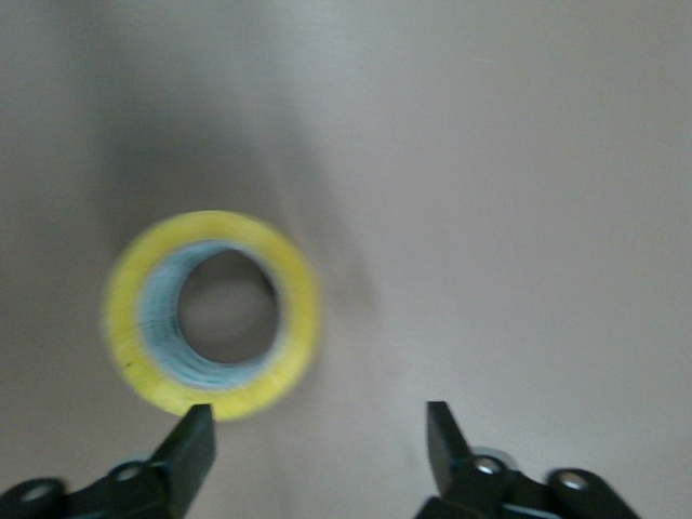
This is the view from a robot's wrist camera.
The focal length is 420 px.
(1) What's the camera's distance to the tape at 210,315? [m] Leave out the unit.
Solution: 0.259
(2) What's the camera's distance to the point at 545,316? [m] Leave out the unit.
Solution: 0.278
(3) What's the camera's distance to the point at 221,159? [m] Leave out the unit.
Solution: 0.263
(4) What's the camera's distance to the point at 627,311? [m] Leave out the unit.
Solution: 0.281
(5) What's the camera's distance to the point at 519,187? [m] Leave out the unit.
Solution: 0.277
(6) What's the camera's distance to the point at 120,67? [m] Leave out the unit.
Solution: 0.259
